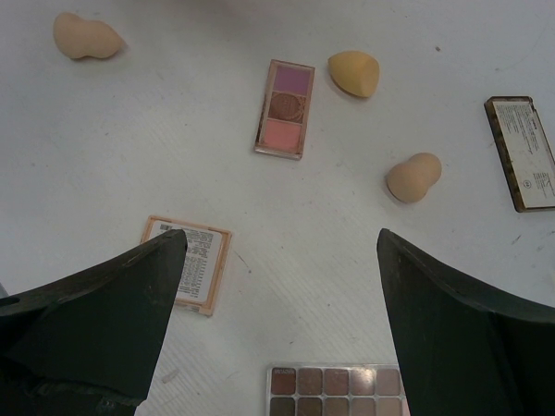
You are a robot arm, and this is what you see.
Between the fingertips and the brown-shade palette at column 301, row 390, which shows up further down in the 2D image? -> The brown-shade palette at column 301, row 390.
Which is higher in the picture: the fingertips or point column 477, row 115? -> Point column 477, row 115.
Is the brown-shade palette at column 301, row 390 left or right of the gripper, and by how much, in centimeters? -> Right by 1.0 cm.
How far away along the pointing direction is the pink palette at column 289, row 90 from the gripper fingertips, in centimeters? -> 23.6 cm.
